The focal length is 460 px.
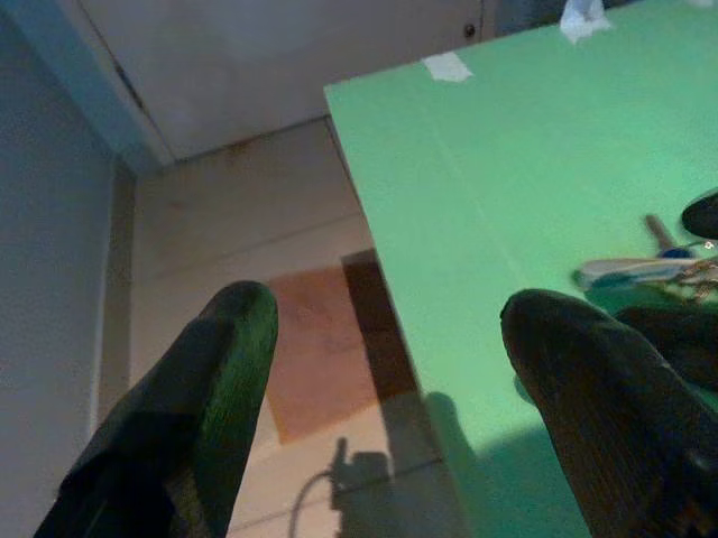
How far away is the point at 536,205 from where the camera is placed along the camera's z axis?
354 millimetres

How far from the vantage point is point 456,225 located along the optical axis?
13.91 inches

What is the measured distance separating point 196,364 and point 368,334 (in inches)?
33.23

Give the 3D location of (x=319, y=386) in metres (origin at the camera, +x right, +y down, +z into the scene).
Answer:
(-0.088, 0.223, 0.862)

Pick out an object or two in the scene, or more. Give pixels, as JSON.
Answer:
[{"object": "keys", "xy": [705, 280]}]

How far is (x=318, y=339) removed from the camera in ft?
2.982

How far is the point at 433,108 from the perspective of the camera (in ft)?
1.452

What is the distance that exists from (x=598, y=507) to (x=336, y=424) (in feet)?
2.628

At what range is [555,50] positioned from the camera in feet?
1.550

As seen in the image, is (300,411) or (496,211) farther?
(300,411)

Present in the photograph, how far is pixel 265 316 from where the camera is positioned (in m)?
0.093

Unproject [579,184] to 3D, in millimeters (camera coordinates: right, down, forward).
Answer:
(171, -67, 362)

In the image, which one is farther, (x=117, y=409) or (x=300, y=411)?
(x=300, y=411)

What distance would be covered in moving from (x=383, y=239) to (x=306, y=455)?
1.924ft

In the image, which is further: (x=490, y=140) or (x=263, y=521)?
(x=263, y=521)

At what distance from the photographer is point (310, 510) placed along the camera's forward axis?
29.95 inches

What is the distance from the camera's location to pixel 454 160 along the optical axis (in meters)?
0.396

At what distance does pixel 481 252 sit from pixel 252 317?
0.272m
